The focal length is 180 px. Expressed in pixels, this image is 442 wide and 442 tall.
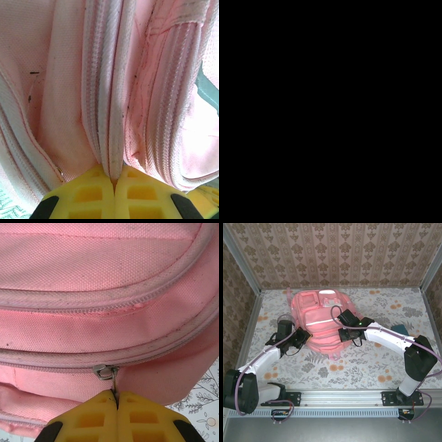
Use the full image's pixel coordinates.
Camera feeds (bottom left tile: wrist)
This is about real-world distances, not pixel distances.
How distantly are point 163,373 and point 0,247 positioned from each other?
9.8 centimetres

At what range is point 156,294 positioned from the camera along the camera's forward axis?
71 millimetres

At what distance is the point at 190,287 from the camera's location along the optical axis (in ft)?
0.247

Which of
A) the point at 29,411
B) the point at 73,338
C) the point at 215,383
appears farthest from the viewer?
the point at 215,383

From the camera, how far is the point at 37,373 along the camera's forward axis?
0.090 m

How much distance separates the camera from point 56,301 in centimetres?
7.2

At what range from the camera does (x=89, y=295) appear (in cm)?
7.0

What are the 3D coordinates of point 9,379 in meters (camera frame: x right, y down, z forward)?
(-0.055, 0.026, 0.099)

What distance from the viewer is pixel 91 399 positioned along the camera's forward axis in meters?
0.080

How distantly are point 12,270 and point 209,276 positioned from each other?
85mm

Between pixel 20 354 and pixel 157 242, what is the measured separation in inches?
3.09

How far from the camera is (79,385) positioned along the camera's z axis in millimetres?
90

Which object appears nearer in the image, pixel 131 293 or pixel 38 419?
pixel 131 293

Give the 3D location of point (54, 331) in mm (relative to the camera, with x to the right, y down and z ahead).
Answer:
(-24, 0, 80)

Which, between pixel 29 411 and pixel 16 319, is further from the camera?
pixel 29 411

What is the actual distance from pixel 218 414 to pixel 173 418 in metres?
0.163

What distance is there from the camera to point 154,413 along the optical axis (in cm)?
6.9
